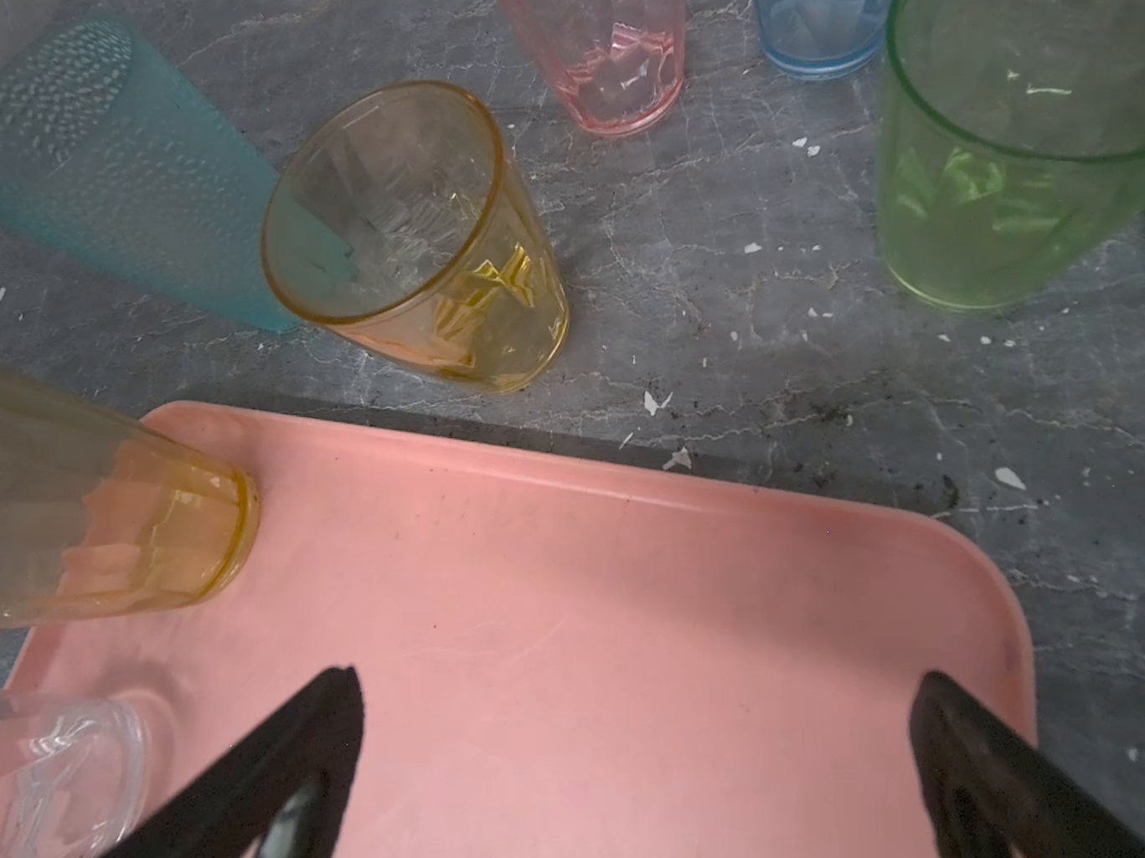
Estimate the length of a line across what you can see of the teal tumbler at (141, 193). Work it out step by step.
Physical span ~ 7.3 cm
Opposite edges: (108, 270), (190, 83)
Apparent span = sqrt((190 - 108)**2 + (270 - 83)**2) = 204 px
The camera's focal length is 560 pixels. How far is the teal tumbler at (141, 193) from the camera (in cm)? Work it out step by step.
Distance = focal length * physical span / apparent span = 560 * 7.3 / 204 = 20.0 cm
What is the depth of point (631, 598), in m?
0.199
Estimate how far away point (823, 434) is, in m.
0.206
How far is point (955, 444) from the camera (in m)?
0.194
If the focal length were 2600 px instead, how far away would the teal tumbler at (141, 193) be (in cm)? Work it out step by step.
Distance = focal length * physical span / apparent span = 2600 * 7.3 / 204 = 93.0 cm
